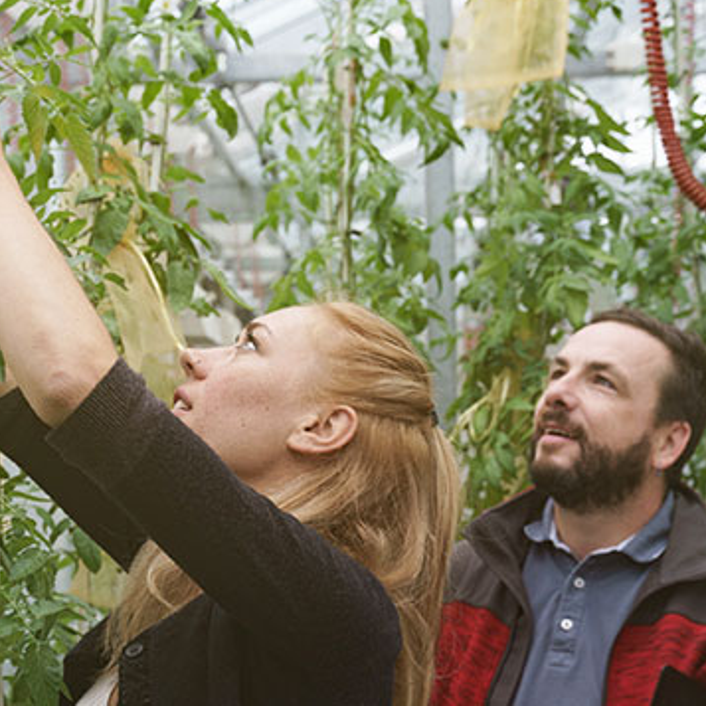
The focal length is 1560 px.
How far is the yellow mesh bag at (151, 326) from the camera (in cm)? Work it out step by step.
Edge pixels: (112, 250), (174, 394)
Real size: about 19.3 cm
Size in the image = sqrt((174 - 112)^2 + (394 - 250)^2) = 157 px
Depth = focal length * real size / size in the image = 1560 * 19.3 / 157 = 191.8 cm
